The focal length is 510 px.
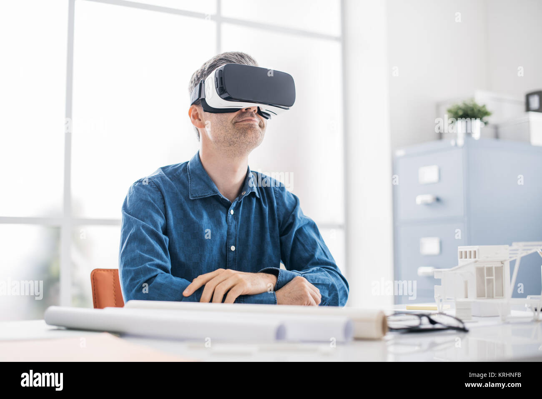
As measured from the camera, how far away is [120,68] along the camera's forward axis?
3.05 m

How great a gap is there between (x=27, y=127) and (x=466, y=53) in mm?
3050

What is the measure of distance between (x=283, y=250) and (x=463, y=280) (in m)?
0.68

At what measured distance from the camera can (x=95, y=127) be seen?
9.78 feet

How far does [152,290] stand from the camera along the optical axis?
1128 millimetres

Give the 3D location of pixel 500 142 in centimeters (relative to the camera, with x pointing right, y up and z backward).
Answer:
(133, 33, -296)

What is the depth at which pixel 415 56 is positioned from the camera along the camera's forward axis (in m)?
3.54

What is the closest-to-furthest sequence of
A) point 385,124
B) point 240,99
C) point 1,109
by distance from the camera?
point 240,99
point 1,109
point 385,124

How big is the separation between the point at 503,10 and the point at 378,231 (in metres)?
1.99

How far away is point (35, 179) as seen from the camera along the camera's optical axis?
112 inches

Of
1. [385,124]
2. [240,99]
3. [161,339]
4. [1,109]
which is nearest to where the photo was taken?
[161,339]

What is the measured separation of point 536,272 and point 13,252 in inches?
119

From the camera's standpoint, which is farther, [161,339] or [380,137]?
[380,137]

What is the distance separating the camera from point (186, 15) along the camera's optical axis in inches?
129

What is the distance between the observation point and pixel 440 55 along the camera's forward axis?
12.0ft

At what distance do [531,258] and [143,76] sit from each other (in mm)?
2576

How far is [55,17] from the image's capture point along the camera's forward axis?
2.92 metres

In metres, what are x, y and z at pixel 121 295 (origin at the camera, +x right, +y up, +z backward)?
(-0.44, -0.28, -1.48)

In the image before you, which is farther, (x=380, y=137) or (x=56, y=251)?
(x=380, y=137)

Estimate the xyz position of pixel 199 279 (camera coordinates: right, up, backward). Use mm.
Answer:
(-152, -171, -1089)

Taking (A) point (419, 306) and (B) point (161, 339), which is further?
(A) point (419, 306)

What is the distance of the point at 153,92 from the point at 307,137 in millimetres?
1154

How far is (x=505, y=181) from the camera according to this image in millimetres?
2977
